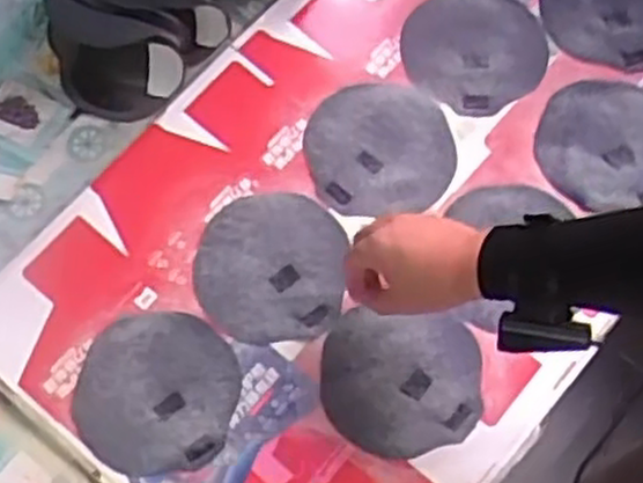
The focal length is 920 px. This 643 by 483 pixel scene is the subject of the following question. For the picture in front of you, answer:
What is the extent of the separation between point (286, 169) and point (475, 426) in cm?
31.9

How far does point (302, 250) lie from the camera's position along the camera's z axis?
0.904 meters

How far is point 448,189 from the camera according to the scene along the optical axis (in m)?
0.947

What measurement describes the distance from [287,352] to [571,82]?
43.5 cm

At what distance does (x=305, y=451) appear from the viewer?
836 millimetres

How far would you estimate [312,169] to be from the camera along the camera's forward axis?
94.6 cm

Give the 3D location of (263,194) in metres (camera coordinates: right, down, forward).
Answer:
(-0.059, -0.048, 0.936)

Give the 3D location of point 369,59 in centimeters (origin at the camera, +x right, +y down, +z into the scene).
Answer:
(5.3, -19.9, 101.5)

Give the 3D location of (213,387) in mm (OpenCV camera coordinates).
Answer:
(-101, 137, 861)

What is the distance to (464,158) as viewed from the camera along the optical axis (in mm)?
960

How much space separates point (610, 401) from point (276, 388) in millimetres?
929

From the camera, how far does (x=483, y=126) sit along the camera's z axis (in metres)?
0.977

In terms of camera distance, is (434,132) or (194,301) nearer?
(194,301)

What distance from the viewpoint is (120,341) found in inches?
34.40

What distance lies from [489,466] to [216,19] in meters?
0.530

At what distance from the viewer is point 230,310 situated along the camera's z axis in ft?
2.912

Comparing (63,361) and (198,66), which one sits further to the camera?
(198,66)

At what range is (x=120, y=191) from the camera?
0.925m

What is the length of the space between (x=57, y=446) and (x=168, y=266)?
19.7 cm

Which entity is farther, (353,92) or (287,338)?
(353,92)

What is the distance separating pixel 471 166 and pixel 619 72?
0.210 m
